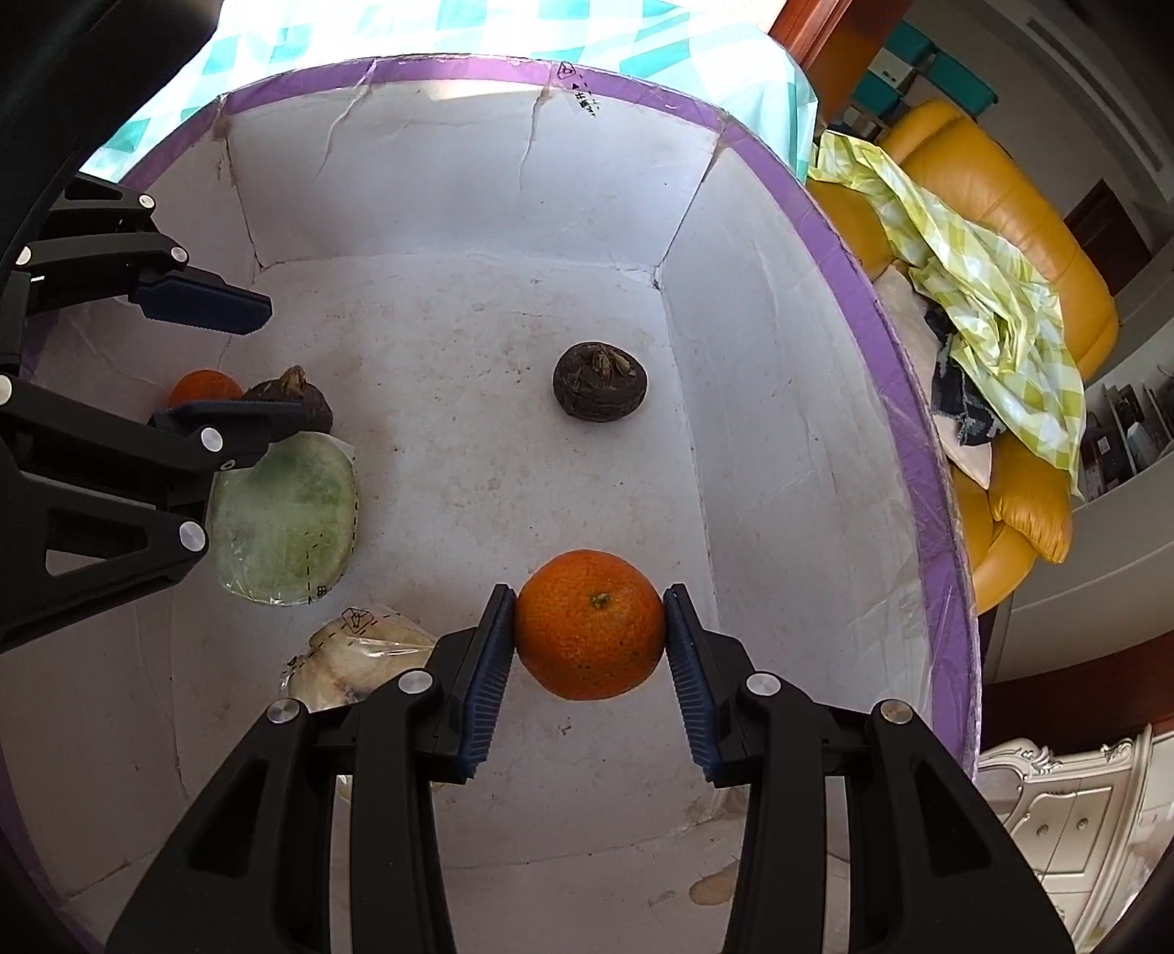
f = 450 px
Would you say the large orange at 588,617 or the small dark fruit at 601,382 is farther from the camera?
small dark fruit
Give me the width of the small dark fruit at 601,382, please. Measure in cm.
4.1
